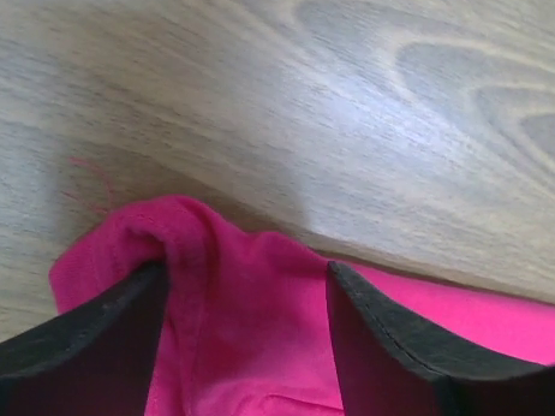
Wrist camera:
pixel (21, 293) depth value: 14.1 cm.
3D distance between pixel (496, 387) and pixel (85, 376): 6.9 cm.
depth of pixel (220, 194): 14.8 cm.
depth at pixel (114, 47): 12.6 cm.
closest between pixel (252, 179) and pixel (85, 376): Pixel (85, 376).
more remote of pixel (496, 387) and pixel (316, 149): Pixel (316, 149).
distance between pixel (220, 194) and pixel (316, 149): 3.4 cm.
